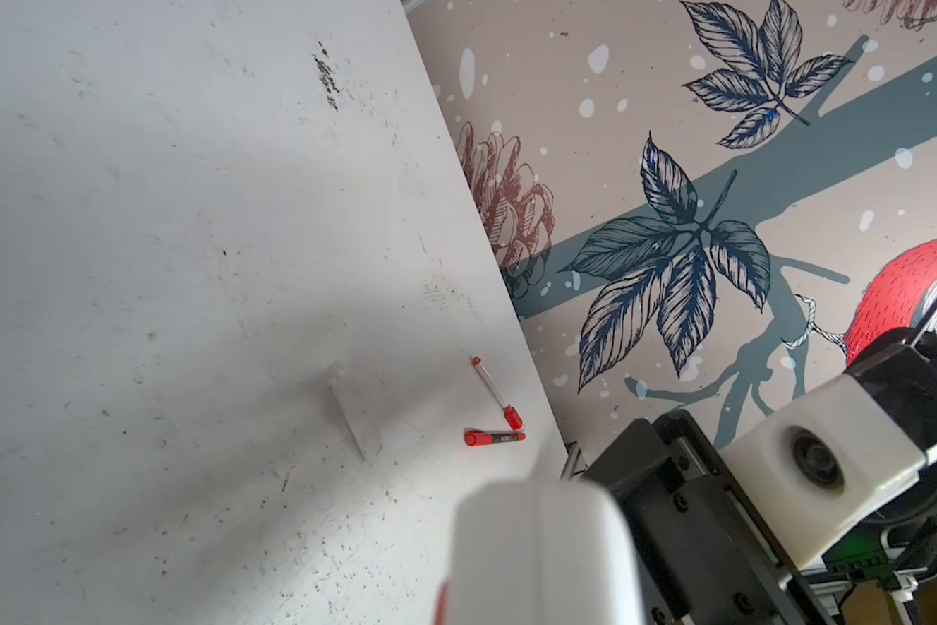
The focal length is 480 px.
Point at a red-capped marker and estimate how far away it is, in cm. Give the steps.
Position in the image: (512, 414)
Opposite edges: (476, 356), (520, 430)
Apparent size = √((520 − 476)² + (430 − 356)²) = 86 px
Real size ≈ 10.4 cm
Depth = focal length × real size ÷ apparent size = 480 × 10.4 ÷ 86 = 58.0 cm
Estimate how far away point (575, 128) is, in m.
0.709
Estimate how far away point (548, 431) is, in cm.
70.8
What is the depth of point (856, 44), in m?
0.591
